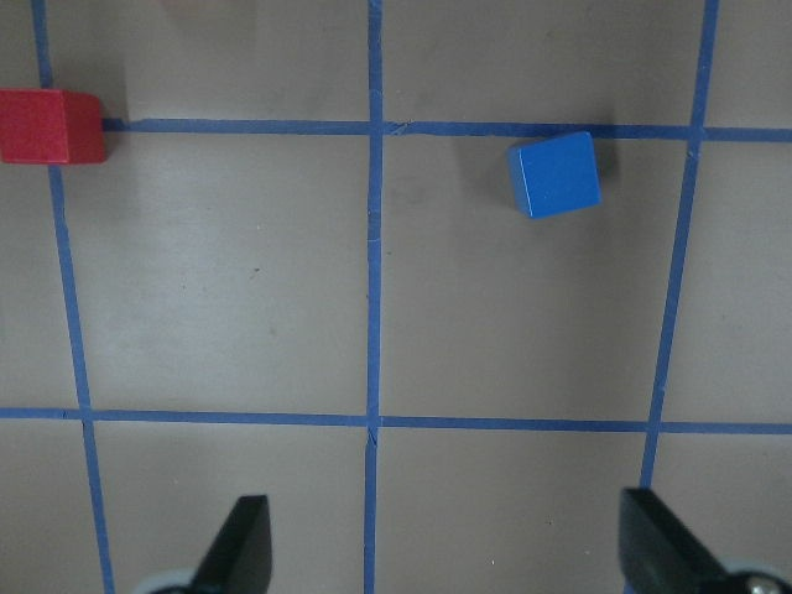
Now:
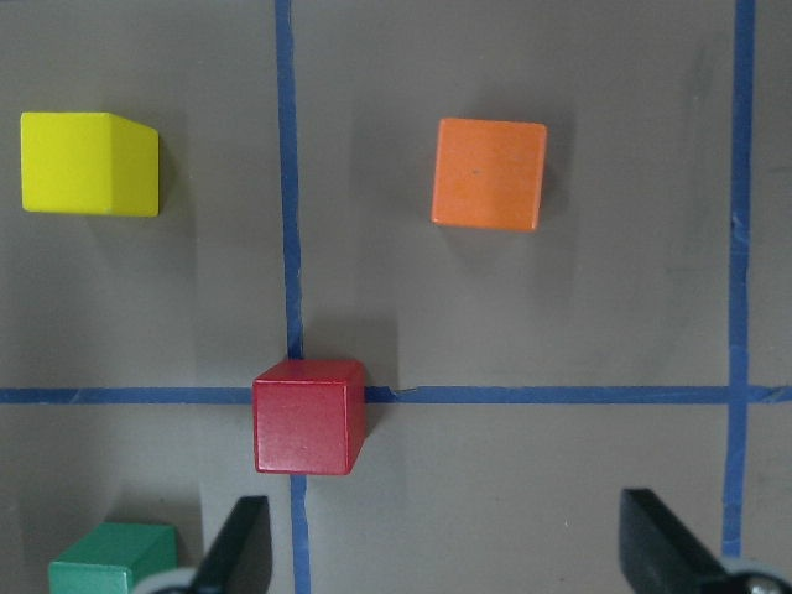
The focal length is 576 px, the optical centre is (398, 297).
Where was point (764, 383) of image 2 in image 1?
[393, 119]
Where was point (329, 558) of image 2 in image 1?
[87, 255]
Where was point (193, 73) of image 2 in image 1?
out of view
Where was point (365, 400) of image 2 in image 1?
[103, 128]
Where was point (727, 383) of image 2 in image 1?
[368, 118]
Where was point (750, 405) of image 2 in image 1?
[384, 136]
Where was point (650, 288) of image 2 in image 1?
[310, 42]
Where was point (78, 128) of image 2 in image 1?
out of view
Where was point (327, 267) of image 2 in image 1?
[66, 18]
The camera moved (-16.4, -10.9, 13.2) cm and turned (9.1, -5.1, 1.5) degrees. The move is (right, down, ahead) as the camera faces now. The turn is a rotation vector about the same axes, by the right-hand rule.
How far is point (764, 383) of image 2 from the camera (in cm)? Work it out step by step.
Match in image 1: (393, 119)
Lens distortion: small
Corrected for the turn = (393, 119) rotated by (-9.1, 5.1, -1.5) degrees = (440, 215)
Shift in x = 440 - 764 = -324 px
Pixels from centre = 440 - 398 = 42 px
Depth = (focal length × move right - pixels from centre × move ahead) / shift = (576 × (-16.4) - 42 × 13.2) / (-324) = (-9446.4 - 554.4) / (-324) = -10000.8 / (-324) = 30.9 cm
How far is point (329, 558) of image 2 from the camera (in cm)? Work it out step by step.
Match in image 1: (87, 255)
Lens distortion: small
Corrected for the turn = (87, 255) rotated by (-9.1, 5.1, -1.5) degrees = (150, 354)
Shift in y = 354 - 558 = -204 px
Pixels from centre = 354 - 297 = 57 px
Depth = (focal length × move down - pixels from centre × move ahead) / shift = (576 × (-10.9) - 57 × 13.2) / (-204) = (-6278.4 - 752.4) / (-204) = -7030.8 / (-204) = 34.5 cm
